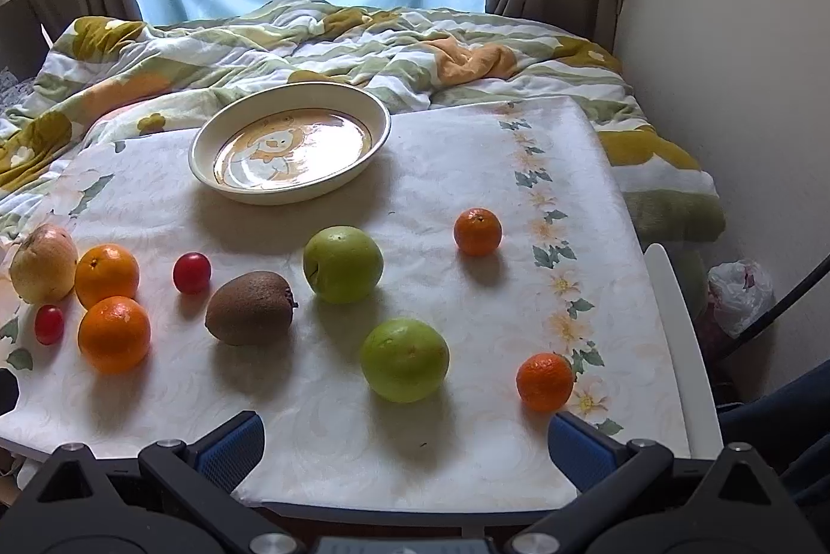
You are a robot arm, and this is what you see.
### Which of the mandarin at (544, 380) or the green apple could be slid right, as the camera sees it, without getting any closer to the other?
The mandarin.

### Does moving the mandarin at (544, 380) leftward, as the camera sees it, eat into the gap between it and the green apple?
Yes.

